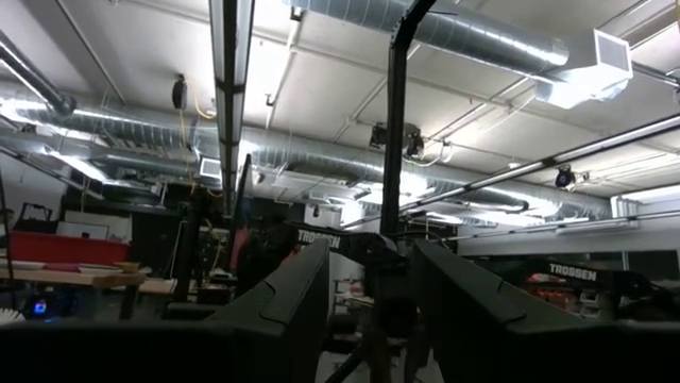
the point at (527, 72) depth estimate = 2.45 m
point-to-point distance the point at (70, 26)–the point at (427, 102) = 3.32 m
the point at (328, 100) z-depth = 3.68 m
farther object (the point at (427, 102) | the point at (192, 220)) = the point at (427, 102)
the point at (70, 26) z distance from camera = 2.90 m
